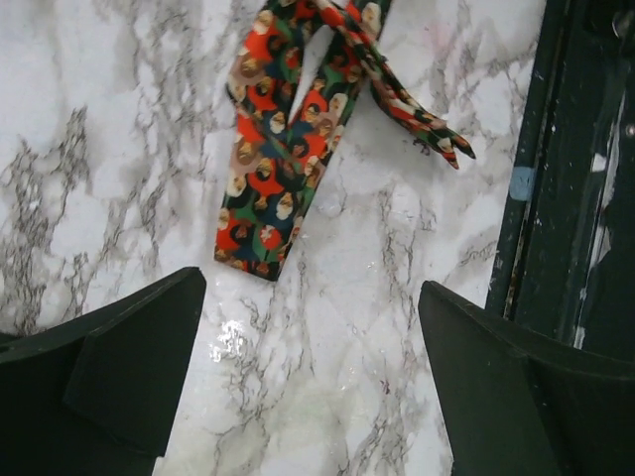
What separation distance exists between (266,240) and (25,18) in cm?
27.1

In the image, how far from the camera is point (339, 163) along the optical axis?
0.34 m

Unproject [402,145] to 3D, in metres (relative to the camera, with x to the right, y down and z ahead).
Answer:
(0.073, -0.087, 0.346)

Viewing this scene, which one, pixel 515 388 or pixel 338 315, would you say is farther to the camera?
pixel 338 315

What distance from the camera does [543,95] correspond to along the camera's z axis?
1.184 feet

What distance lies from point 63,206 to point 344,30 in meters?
0.26

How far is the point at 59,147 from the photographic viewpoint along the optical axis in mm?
318

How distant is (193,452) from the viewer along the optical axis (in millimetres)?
329

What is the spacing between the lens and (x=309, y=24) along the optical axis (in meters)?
0.32

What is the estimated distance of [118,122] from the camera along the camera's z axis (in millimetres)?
322

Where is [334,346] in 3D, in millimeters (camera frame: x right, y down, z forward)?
(13, 91, 340)

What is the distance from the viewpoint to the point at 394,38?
0.34 metres

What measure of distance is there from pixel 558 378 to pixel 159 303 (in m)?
0.10

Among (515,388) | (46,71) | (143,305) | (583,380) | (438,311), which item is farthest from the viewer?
(46,71)

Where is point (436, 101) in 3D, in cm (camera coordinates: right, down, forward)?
(10.4, -12.7, 34.8)

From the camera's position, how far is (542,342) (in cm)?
8.8

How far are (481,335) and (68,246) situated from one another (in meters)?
0.33

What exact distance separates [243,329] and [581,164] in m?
0.35

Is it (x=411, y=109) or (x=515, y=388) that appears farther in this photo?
(x=411, y=109)

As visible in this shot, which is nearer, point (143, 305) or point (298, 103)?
point (143, 305)

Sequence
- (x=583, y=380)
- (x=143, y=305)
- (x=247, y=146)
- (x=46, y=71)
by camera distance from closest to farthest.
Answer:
(x=583, y=380) < (x=143, y=305) < (x=247, y=146) < (x=46, y=71)

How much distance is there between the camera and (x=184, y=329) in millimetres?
130

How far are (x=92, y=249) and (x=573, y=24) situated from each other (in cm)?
48.0
